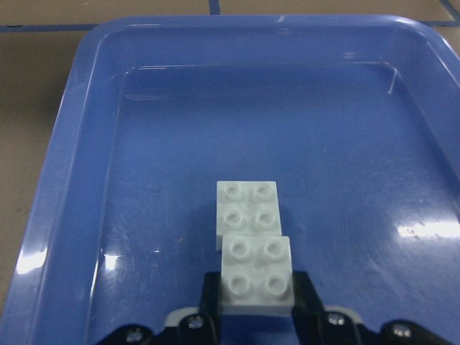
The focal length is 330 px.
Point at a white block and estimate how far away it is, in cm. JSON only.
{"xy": [256, 273], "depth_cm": 14.8}
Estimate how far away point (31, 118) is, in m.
0.23
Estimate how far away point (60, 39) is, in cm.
28.1
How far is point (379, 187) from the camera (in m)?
0.20
